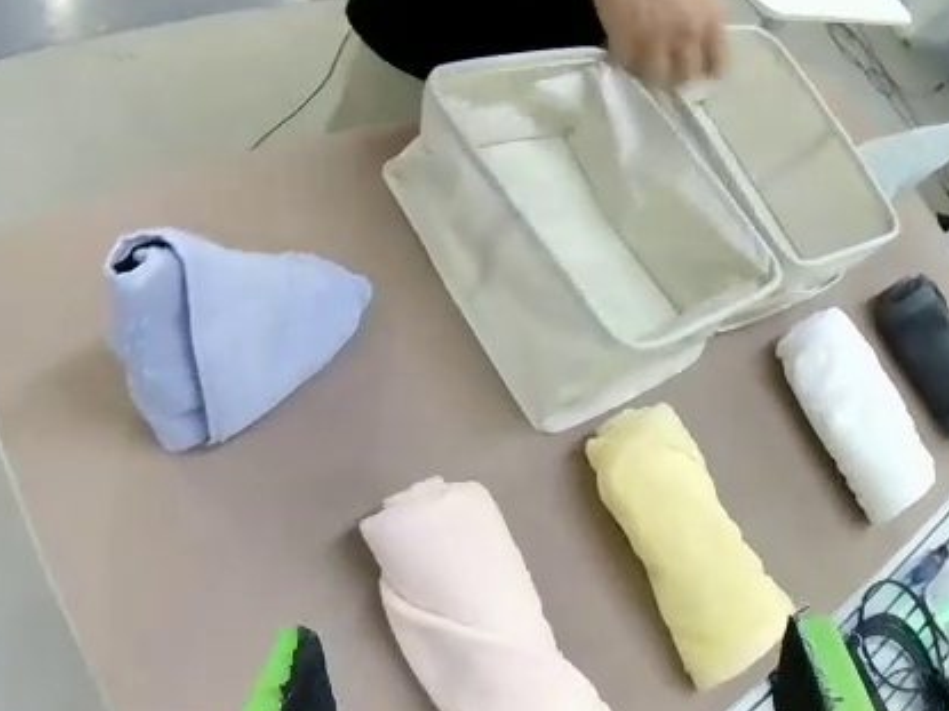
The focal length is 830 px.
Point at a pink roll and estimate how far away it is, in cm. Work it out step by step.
Pixel: (485, 645)
Edge pixels: (427, 689), (547, 623)
Apparent span = √((547 - 427)² + (689 - 623)²) = 137 px
Actual span ≈ 9.3 cm
Depth = focal length · actual span / apparent span = 830 · 9.3 / 137 = 56.3 cm
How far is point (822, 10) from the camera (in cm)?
126.2
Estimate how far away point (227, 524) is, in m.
0.531
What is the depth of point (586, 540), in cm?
65.1
